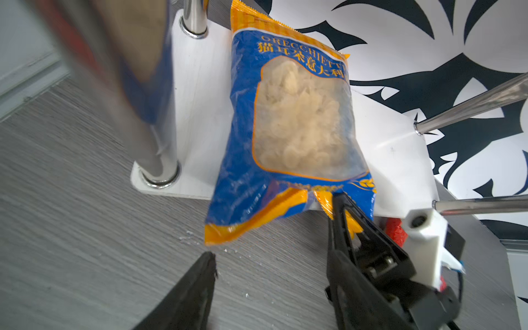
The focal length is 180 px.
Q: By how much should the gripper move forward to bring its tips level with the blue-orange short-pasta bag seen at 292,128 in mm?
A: 115 millimeters
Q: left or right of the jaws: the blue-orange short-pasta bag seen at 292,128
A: Right
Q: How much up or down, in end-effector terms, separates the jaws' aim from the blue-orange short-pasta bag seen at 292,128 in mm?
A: 30 millimeters up
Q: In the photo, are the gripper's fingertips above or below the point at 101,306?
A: Above
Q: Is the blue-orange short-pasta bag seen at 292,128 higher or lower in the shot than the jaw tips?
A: Higher
